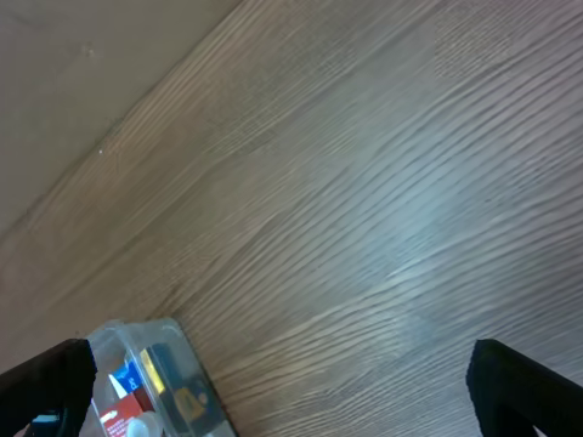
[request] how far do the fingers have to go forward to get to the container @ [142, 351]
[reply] 0.275 metres
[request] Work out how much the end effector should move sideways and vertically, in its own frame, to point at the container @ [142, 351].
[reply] left 0.156 metres, down 0.258 metres
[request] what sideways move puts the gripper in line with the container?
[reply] left 0.156 metres
